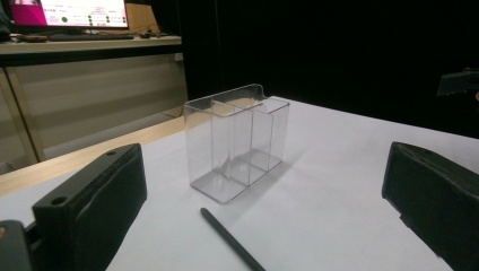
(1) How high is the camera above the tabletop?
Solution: The camera is at 17.9 centimeters.
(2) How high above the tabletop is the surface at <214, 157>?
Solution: Its height is 5.0 centimeters.
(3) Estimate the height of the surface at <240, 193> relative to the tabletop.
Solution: It's 0.0 centimeters up.
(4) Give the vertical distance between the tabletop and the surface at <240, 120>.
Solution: Its height is 9.0 centimeters.
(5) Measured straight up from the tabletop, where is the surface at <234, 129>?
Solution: Its height is 8.2 centimeters.
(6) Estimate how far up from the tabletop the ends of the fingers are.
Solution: The drop is 12.3 centimeters.
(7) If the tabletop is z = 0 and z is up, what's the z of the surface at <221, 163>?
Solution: Its height is 4.6 centimeters.
